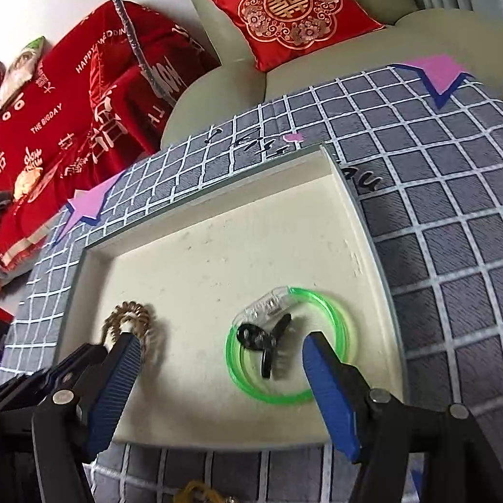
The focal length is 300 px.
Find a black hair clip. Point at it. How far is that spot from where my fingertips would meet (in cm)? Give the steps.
Where the fingertips would meet: pixel (222, 344), depth ~ 12.9 cm
Black hair clip: pixel (251, 334), depth ~ 17.9 cm
Forward = object depth - fingertip depth = 17.9 - 12.9 = 5.0 cm
Right of the fingertips ~ 1.8 cm
Down from the fingertips ~ 0.8 cm
Distance = sqrt(forward**2 + right**2 + down**2) = sqrt(5.0**2 + 1.8**2 + 0.8**2) = 5.4 cm
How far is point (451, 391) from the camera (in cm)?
11.5
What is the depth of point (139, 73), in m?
0.784
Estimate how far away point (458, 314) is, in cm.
13.4
